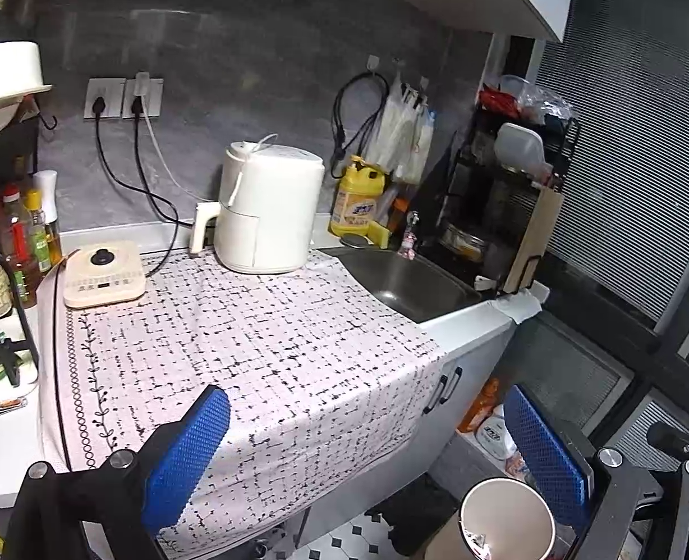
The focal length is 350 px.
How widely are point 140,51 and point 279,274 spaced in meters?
0.608

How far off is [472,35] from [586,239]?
771mm

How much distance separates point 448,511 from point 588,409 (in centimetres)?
71.3

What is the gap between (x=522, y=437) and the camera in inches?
3.65

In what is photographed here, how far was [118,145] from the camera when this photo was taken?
0.598 metres

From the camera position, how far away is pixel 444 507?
1.162m

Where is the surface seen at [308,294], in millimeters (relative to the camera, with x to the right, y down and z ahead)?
(-74, 30, 717)

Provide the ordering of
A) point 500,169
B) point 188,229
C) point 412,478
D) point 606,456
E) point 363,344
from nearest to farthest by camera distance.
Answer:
point 606,456 < point 363,344 < point 188,229 < point 500,169 < point 412,478

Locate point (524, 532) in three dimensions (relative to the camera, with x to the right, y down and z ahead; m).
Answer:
(0.416, 0.596, 0.569)

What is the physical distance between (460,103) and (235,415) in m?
1.078

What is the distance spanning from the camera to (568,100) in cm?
83.5

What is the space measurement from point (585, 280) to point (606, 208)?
237mm

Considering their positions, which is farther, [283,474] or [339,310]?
[339,310]

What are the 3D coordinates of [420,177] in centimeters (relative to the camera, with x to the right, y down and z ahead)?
(24.5, -33.7, 107.7)

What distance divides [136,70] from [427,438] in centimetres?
123.3

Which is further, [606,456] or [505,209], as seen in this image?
[505,209]

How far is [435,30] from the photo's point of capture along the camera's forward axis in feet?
2.991

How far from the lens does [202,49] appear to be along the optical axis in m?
0.598

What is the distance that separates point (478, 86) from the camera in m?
0.918

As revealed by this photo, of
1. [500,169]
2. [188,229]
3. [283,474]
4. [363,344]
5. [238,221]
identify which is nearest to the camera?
[283,474]

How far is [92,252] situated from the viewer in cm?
60.0

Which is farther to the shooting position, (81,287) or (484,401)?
(484,401)

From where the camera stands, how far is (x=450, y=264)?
98.8 centimetres
